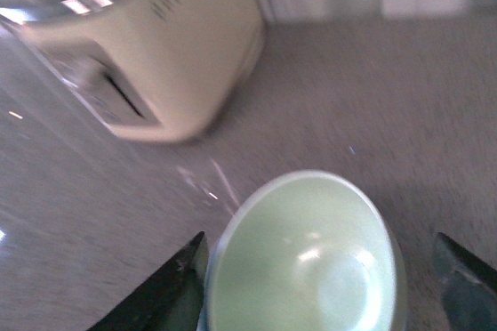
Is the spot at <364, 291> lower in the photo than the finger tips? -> Yes
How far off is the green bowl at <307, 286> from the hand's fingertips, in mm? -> About 158 millimetres
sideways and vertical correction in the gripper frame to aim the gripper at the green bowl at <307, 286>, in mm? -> 7 millimetres right; 128 millimetres down
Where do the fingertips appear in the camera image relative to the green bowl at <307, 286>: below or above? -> Above
